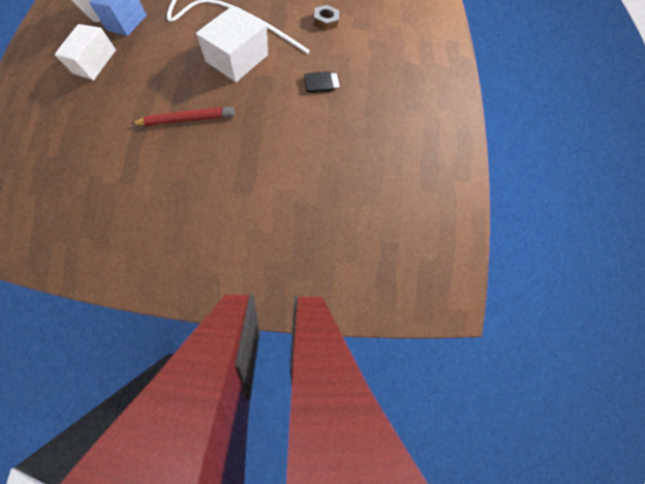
Need depth of the block at pixel x=118, y=11 from the camera.
Answer:
26 cm
Can you tell if the cube at pixel x=234, y=42 is more than 10 cm away from the camera? True or false?
Answer:
true
Say the depth of the nut at pixel x=327, y=13.
Answer:
33 cm
I want to know how far the block at pixel x=118, y=11 is from the plug at pixel x=320, y=82.
Answer:
30 cm
Between pixel x=128, y=359 and the marker at pixel x=186, y=116, which is at greater depth?
Answer:
pixel x=128, y=359
Quick one: pixel x=419, y=365 or pixel x=114, y=266, which is farther out from the camera?
Answer:
pixel x=419, y=365
hey which is further back, the plug at pixel x=320, y=82 or pixel x=547, y=264
Answer:
pixel x=547, y=264
Which is farther from the spot the photo was taken from, pixel x=563, y=446 or pixel x=118, y=116?
Answer:
pixel x=563, y=446
